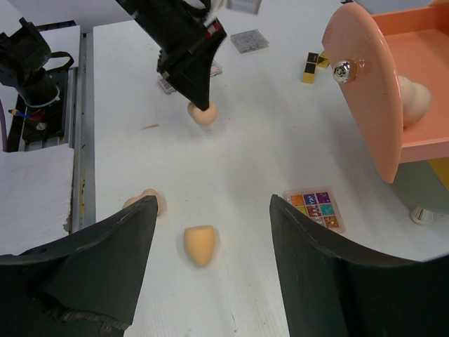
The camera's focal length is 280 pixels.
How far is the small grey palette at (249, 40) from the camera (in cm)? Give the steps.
Real span ≈ 7.4 cm
Endpoints: (234, 45), (264, 37)
Span in pixels = sqrt((264 - 234)^2 + (45 - 37)^2) = 31 px
Distance from the camera = focal length * real span / span in pixels = 280 * 7.4 / 31 = 66.8 cm
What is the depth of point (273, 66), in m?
0.590
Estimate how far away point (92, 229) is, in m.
0.096
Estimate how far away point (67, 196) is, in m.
0.420
